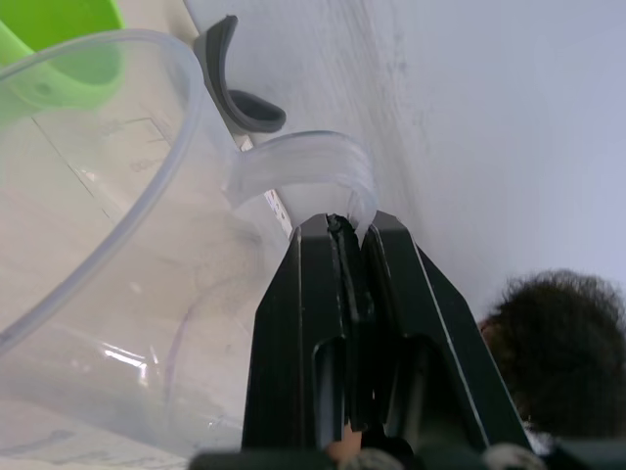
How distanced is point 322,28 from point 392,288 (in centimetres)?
64.4

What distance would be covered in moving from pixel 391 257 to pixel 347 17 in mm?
638

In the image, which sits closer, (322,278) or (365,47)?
(322,278)

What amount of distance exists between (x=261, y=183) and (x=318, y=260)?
2.2 centimetres

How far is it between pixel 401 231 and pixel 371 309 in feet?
0.06

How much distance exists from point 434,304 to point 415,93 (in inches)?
25.82

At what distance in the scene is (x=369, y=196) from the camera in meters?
0.07

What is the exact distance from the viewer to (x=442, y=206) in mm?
765

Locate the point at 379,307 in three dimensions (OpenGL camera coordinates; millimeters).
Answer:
(11, -12, -62)

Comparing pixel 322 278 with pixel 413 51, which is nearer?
pixel 322 278

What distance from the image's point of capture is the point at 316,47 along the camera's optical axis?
628 mm

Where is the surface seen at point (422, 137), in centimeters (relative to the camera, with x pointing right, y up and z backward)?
(19.8, 17.0, -69.2)

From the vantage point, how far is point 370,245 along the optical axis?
7.0 centimetres

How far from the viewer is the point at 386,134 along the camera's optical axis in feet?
2.31

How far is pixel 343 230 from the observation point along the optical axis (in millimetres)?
76

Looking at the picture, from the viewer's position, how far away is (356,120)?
696 mm

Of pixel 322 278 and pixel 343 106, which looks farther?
pixel 343 106

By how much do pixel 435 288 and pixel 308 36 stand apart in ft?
2.12

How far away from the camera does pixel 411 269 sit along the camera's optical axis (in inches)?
2.49

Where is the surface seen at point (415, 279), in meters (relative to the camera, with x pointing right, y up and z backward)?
(0.017, -0.008, -0.062)

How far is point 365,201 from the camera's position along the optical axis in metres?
0.07
